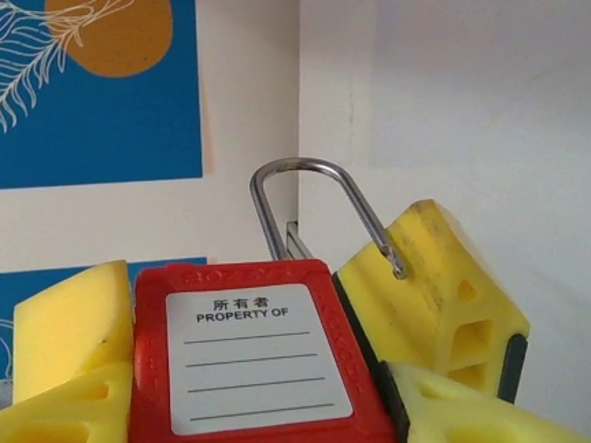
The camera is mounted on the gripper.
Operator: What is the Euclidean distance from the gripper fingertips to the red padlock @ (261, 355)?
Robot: 14 mm
